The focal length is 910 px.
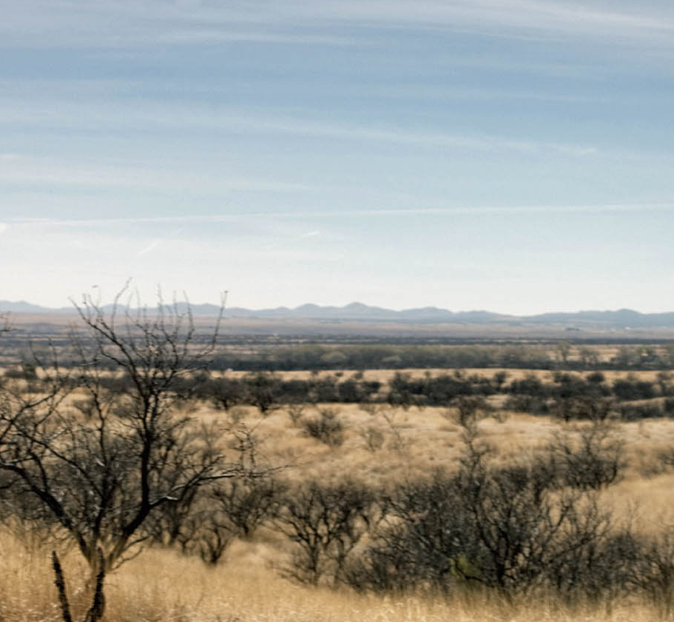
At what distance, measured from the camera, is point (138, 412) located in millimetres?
6112

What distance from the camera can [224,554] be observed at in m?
21.2

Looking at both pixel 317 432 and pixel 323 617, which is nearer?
pixel 323 617

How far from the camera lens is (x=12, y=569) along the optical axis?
277 inches

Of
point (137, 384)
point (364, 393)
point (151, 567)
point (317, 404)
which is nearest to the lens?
point (137, 384)

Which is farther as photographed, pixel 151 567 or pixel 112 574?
pixel 151 567

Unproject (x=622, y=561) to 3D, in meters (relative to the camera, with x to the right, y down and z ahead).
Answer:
(4.92, 4.36, 15.72)

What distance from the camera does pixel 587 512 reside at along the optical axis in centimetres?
1666

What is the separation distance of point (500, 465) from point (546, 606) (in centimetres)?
1856

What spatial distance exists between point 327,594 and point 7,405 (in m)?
5.06

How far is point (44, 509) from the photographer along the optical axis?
12.0 m

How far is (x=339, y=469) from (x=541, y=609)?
76.0 ft

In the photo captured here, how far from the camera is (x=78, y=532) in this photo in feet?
18.0

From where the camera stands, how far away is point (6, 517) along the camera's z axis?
41.7ft

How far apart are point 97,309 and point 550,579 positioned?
1069 cm

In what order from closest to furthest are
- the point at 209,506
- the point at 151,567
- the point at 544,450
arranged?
the point at 151,567 → the point at 209,506 → the point at 544,450

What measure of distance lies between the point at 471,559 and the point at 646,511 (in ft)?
34.3

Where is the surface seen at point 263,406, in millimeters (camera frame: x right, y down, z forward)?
(-3631, 4764, 44575)

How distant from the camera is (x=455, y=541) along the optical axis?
16157mm

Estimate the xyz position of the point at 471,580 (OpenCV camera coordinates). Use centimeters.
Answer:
(214, 434, 1449)

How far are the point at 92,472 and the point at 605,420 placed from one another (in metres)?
37.1

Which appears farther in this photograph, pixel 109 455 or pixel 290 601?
pixel 290 601

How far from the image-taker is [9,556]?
24.7ft
